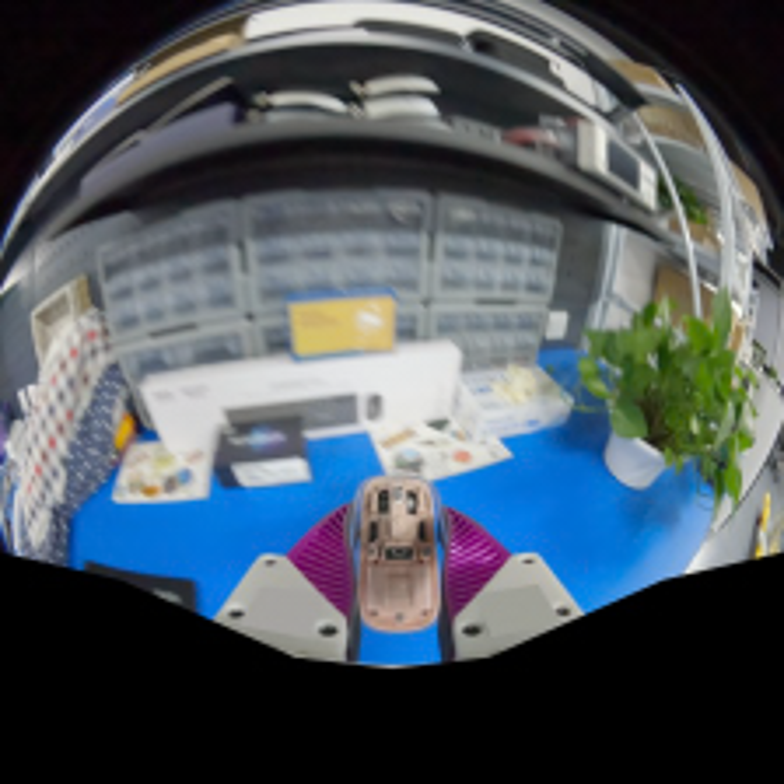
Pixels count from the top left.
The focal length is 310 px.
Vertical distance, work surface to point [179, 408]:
95 millimeters.
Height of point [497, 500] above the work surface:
0 millimeters.
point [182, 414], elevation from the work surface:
83 millimeters.
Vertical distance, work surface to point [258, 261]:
290 millimeters.
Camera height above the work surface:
349 millimeters.
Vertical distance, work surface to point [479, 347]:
105 millimeters.
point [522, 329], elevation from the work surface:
142 millimeters.
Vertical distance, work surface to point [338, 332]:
188 millimeters.
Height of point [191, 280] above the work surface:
281 millimeters.
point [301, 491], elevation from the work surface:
0 millimeters.
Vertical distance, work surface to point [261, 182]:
437 millimeters.
